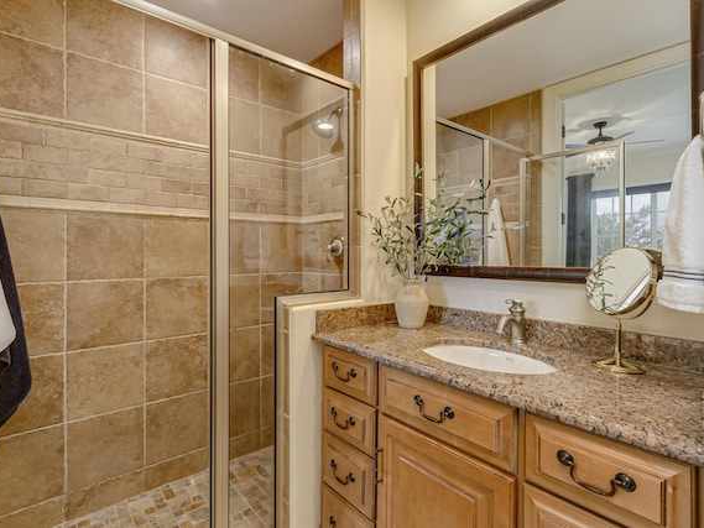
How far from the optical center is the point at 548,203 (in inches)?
51.0

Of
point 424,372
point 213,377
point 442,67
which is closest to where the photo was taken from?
point 424,372

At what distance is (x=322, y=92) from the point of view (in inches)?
63.3

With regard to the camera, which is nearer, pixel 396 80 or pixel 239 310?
pixel 239 310

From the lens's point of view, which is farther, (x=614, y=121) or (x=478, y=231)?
(x=478, y=231)

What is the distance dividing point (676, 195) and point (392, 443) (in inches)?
40.1

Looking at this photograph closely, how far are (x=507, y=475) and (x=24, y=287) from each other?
1.89m

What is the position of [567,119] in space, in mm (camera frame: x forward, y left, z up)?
(1253, -726, 488)

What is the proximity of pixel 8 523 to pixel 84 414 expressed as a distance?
47 centimetres

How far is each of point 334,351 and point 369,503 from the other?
50cm

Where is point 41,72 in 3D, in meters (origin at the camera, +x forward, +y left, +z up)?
(1.54, 1.31, 0.81)

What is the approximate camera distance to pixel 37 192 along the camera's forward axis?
60.5 inches

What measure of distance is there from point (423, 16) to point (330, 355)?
1569 mm

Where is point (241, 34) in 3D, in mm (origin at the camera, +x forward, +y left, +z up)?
(2090, 627, 1309)

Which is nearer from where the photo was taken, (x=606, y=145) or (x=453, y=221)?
(x=606, y=145)

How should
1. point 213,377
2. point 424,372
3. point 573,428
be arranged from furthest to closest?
point 213,377 > point 424,372 > point 573,428

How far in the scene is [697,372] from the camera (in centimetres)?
101

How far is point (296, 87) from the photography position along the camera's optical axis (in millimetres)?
1560

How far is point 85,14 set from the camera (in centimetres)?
163

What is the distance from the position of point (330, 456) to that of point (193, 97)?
6.09 feet

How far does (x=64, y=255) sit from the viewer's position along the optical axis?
63.1 inches

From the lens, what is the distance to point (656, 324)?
1.09m

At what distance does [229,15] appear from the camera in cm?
191
